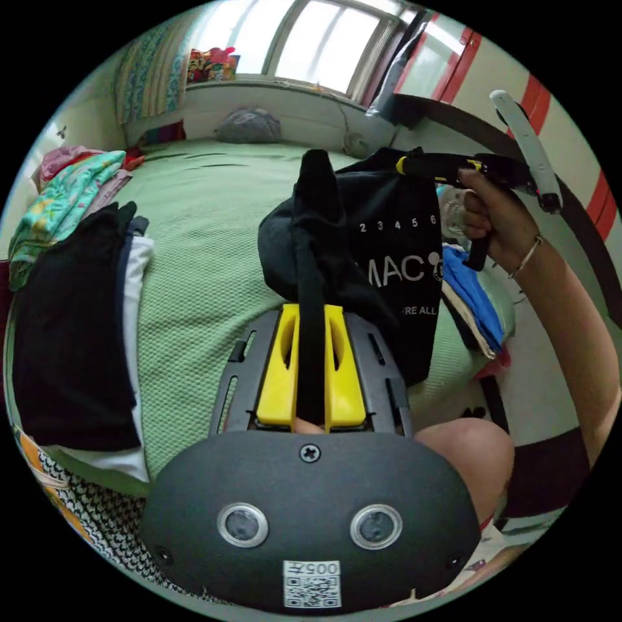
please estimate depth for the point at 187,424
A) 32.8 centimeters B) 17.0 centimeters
B
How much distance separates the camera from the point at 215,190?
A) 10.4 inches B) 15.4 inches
B
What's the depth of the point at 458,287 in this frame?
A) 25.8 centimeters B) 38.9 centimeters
B
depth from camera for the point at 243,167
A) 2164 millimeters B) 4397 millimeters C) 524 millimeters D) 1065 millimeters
C
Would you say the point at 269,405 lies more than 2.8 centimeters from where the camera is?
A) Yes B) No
A
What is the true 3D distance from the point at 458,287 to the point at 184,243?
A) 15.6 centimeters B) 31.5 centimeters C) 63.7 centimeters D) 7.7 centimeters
C
